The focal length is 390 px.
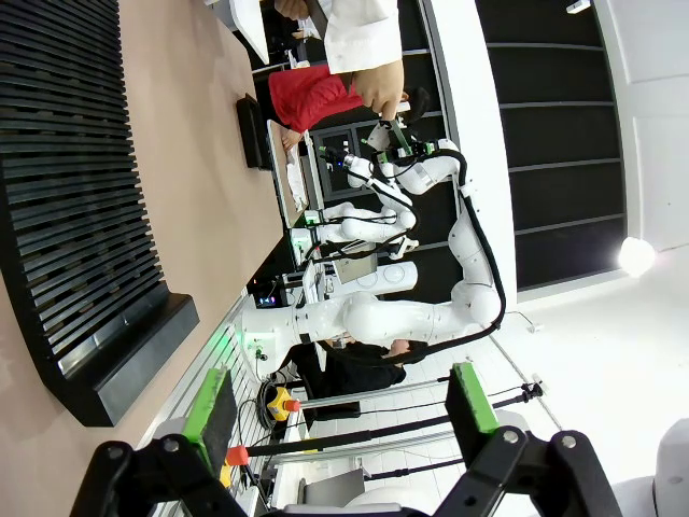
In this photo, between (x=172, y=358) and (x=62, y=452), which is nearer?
(x=62, y=452)

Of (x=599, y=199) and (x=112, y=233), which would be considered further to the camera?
(x=599, y=199)

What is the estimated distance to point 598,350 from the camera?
12.112 ft

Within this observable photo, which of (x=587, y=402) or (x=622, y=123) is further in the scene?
(x=622, y=123)

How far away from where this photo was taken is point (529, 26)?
4098 mm

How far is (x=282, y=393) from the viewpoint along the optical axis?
111.7 cm

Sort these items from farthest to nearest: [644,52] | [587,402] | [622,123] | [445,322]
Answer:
[622,123]
[644,52]
[587,402]
[445,322]

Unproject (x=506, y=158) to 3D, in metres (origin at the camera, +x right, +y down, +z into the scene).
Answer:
(2.103, -1.366, 4.637)

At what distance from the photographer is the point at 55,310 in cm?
19.1

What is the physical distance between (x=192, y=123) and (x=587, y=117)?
5.725 meters

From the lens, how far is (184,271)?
453 millimetres

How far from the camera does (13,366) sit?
0.164 metres

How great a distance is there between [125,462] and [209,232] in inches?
20.20

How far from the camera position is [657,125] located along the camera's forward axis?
372.4cm

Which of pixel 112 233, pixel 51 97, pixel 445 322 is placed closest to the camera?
pixel 51 97

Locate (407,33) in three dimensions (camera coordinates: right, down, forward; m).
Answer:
(0.797, -2.899, 4.282)

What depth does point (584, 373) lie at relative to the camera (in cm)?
343.3

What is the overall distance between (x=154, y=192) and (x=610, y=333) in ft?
16.430

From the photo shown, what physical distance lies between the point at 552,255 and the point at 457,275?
59.67 inches

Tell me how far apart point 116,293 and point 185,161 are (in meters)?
0.294

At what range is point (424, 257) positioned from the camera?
534.2cm

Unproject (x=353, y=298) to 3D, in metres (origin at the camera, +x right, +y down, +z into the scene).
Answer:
(0.026, 0.095, 1.068)

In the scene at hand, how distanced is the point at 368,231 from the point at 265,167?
44.65 inches
